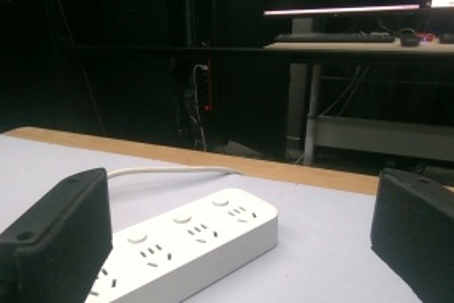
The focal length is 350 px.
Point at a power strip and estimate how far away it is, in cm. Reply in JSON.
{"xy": [184, 249], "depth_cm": 24.9}
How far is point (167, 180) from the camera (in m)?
0.427
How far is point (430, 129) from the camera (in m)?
1.505
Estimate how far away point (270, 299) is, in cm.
24.4
